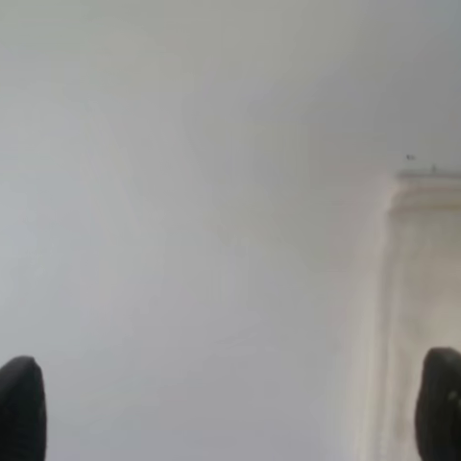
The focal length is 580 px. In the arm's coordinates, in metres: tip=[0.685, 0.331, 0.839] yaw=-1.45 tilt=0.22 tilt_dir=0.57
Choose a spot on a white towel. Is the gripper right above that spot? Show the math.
White towel: pixel (447, 266)
Spot straight below the gripper: (240, 272)
Offset right in the picture: about 0.068 m
Offset up in the picture: about 0.005 m
Picture right, in the arm's axes = (cos(yaw), sin(yaw)) = (cos(-1.45), sin(-1.45)) = (0.121, -0.993)
Picture up, in the arm's axes = (-sin(yaw), cos(yaw)) = (0.993, 0.121)
Move = offset right * picture right + offset up * picture up = 0.068 * (0.121, -0.993) + 0.005 * (0.993, 0.121) = (0.013, -0.067) m
Goal = tip + move = (0.685, 0.331) + (0.013, -0.067) = (0.698, 0.264) m
Length of the move = sqrt(0.013^2 + (-0.067)^2) = 0.068 m
Lined up (within 0.02 m)? 0.068 >= 0.02, so no
